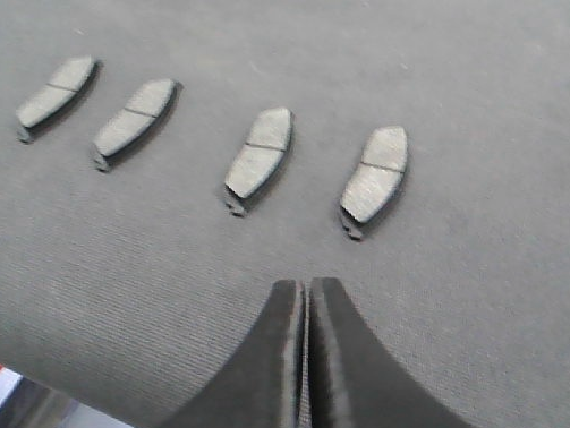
> Of point (453, 171) and point (400, 344), which lies nearer to the camera?
point (400, 344)
> Which one is closer to the lens, point (405, 339) or point (127, 148), in this image?
point (405, 339)
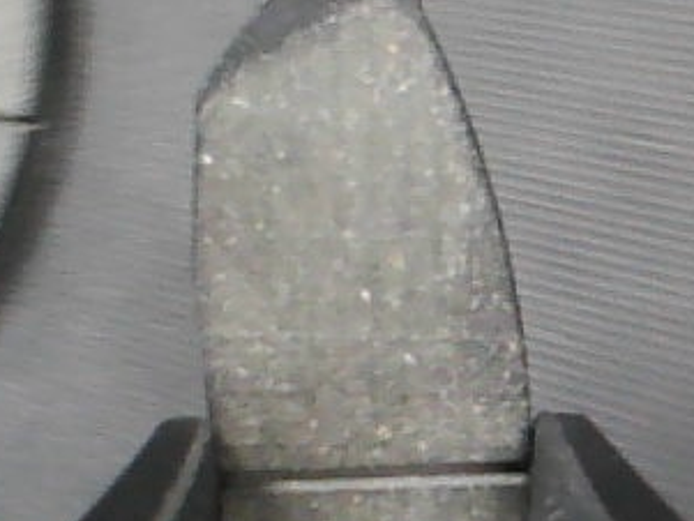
> Of point (61, 38) and point (513, 93), which lies nearer to the camera?
point (513, 93)
> Which one is closer to the lens, point (427, 406) or point (68, 353), in this image?
point (427, 406)
